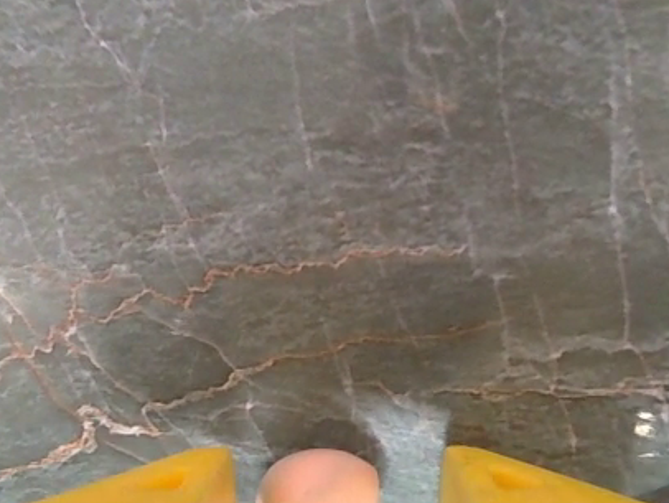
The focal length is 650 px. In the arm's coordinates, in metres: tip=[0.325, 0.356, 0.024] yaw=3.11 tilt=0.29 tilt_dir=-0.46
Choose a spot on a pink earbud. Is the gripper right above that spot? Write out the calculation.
Pink earbud: pixel (318, 497)
Going straight down, the gripper lands at: (337, 474)
Offset right in the image ≈ -0.002 m
Offset up in the image ≈ -0.002 m
Image right, in the arm's axes = (cos(yaw), sin(yaw)) = (cos(3.11), sin(3.11)) = (-1.000, 0.032)
Image up, in the arm's axes = (-sin(yaw), cos(yaw)) = (-0.032, -1.000)
Move = offset right × image right + offset up × image up = -0.002 × (-1.000, 0.032) + (-0.002) × (-0.032, -1.000) = (0.002, 0.002) m
Target = tip + move = (0.325, 0.356) + (0.002, 0.002) = (0.327, 0.358) m
Length of the move = √(0.002² + 0.002²) = 0.003 m
Lined up (within 0.02 m)? 0.003 < 0.02, so yes
